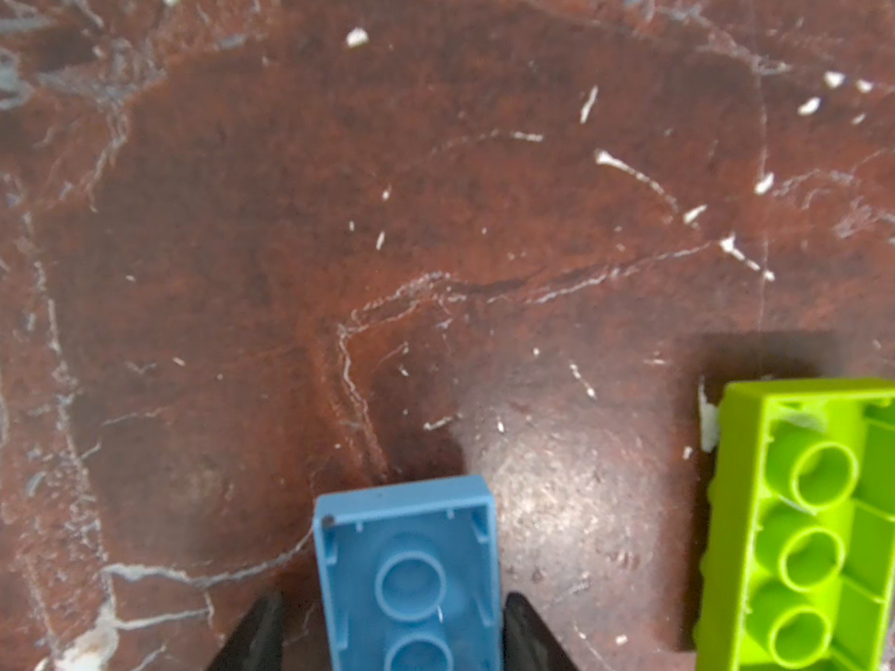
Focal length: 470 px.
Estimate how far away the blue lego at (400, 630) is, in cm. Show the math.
Real span ~ 3.1 cm
Opposite edges: (328, 635), (501, 625)
Span in pixels = sqrt((501 - 328)**2 + (635 - 625)**2) = 173 px
Depth = focal length * real span / span in pixels = 470 * 3.1 / 173 = 8.4 cm
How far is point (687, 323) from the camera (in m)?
0.093
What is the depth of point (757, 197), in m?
0.090
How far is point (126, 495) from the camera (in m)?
0.092
